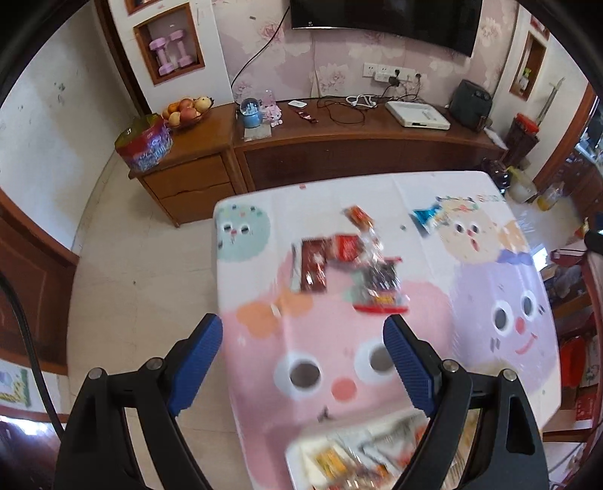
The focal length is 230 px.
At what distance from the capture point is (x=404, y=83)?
1005mm

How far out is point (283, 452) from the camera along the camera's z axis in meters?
0.24

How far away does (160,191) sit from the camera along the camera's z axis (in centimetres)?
93.3

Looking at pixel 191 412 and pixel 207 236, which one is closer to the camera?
pixel 191 412

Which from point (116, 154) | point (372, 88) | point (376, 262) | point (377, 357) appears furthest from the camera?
point (116, 154)

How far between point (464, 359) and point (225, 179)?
3.426 ft

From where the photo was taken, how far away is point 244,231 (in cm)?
38.7

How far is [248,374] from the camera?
288 mm

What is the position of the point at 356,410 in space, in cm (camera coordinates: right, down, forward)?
(7.7, 21.1, 25.8)

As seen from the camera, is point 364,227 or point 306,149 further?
point 306,149

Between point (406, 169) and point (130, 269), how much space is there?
1.75 metres

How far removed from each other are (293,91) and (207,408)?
5.441 feet

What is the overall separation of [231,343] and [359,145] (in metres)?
1.05

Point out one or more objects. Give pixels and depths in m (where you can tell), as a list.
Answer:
- cartoon tablecloth [490,287]: 0.315 m
- loose snack packets [346,248]: 0.327 m
- counter [377,339]: 0.299 m
- white snack tray [298,454]

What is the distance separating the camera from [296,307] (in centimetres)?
32.7

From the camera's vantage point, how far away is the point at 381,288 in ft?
1.04

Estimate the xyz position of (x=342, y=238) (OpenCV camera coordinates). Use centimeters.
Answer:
(6.2, -2.6, 33.4)

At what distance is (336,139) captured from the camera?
970 mm
